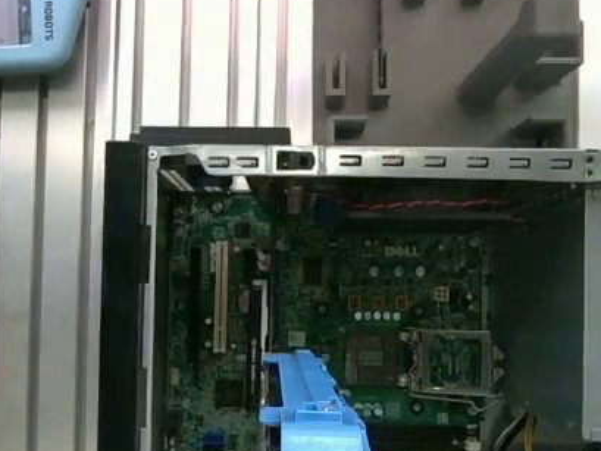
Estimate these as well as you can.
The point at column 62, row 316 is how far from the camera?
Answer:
It's roughly 47 cm from the lens.
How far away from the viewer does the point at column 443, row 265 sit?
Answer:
46 cm or so.
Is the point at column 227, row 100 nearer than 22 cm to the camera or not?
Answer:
No.
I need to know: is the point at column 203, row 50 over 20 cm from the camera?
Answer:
Yes.
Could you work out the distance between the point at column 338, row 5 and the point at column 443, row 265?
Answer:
I'd say 23 cm.
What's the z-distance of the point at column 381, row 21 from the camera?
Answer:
48 cm.
